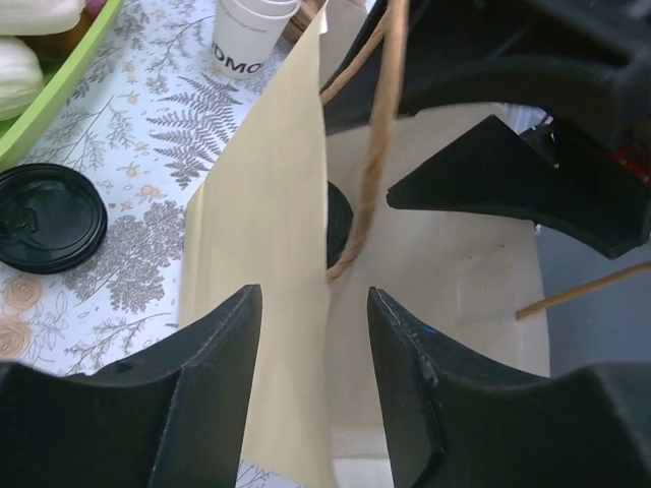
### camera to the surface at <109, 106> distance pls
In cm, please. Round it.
The surface at <109, 106> sits about 42 cm away.

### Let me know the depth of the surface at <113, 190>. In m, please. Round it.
The surface at <113, 190> sits about 0.39 m away.

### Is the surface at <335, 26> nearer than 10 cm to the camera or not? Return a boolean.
False

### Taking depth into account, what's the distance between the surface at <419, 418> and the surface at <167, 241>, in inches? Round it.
That's roughly 14 in.

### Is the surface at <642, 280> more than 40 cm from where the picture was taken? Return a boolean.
True

